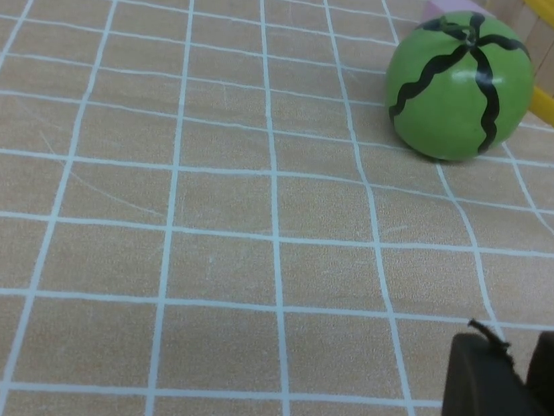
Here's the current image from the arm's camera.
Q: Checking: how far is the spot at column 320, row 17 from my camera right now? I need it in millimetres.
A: 433 millimetres
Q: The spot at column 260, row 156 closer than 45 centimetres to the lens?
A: yes
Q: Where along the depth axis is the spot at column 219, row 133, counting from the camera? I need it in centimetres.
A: 31.8 centimetres
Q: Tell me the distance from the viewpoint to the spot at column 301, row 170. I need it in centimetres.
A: 30.8 centimetres
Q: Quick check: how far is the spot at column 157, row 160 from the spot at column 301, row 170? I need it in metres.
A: 0.072 metres
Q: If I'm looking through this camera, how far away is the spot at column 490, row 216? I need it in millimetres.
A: 311 millimetres
